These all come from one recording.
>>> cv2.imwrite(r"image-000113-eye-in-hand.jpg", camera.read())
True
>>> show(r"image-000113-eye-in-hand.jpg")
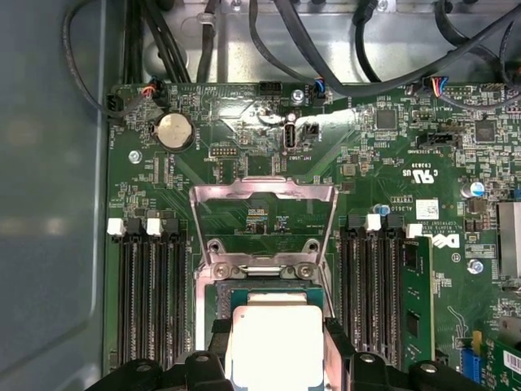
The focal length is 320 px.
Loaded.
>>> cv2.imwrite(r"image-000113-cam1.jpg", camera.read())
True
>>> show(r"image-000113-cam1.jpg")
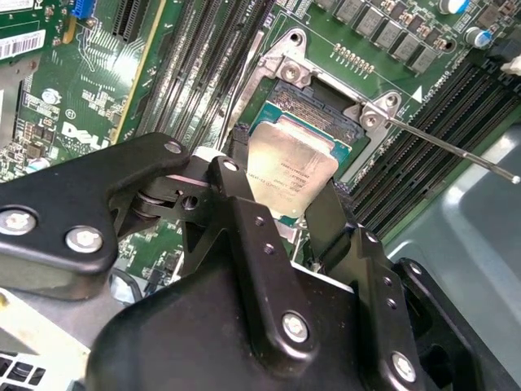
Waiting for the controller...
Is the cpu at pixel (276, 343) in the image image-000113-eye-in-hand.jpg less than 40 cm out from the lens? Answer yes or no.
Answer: Yes.
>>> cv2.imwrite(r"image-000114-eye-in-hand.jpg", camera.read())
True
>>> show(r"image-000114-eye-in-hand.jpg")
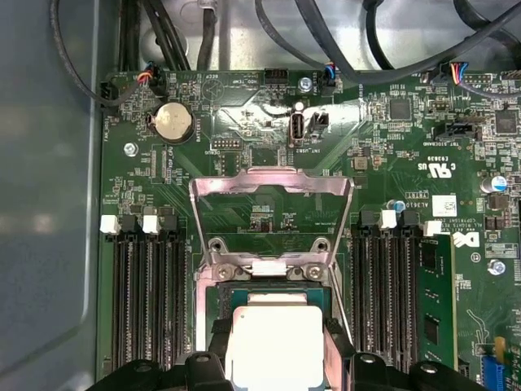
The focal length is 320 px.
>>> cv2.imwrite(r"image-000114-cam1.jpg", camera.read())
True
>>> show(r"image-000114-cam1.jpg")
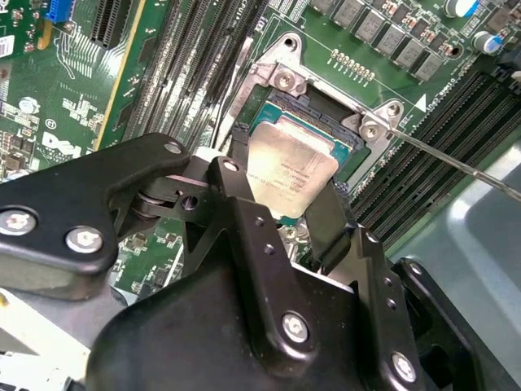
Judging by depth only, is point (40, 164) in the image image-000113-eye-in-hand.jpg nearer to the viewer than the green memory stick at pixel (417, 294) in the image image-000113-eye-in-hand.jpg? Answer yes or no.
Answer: Yes.
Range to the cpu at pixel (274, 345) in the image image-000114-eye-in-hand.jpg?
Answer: From the lens, the cpu at pixel (274, 345) in the image image-000114-eye-in-hand.jpg is about 13.7 cm away.
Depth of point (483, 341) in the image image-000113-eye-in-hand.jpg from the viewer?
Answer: The depth of point (483, 341) in the image image-000113-eye-in-hand.jpg is 16.7 cm.
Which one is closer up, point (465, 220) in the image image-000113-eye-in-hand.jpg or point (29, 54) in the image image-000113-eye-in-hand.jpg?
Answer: Of point (465, 220) in the image image-000113-eye-in-hand.jpg and point (29, 54) in the image image-000113-eye-in-hand.jpg, the lower depth value goes to point (29, 54) in the image image-000113-eye-in-hand.jpg.
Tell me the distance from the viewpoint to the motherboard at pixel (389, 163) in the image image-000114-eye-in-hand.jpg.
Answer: From the lens, the motherboard at pixel (389, 163) in the image image-000114-eye-in-hand.jpg is about 17.4 cm away.
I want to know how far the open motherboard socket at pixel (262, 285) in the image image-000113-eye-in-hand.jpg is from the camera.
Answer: The estimated depth of the open motherboard socket at pixel (262, 285) in the image image-000113-eye-in-hand.jpg from the camera is 16.1 cm.
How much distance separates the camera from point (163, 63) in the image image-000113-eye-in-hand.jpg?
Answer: In camera coordinates, point (163, 63) in the image image-000113-eye-in-hand.jpg has a depth of 20.2 cm.
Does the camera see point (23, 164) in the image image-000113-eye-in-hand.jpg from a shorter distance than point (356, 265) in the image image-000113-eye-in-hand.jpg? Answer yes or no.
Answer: Yes.
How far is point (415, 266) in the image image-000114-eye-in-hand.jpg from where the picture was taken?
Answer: In camera coordinates, point (415, 266) in the image image-000114-eye-in-hand.jpg has a depth of 16.4 cm.
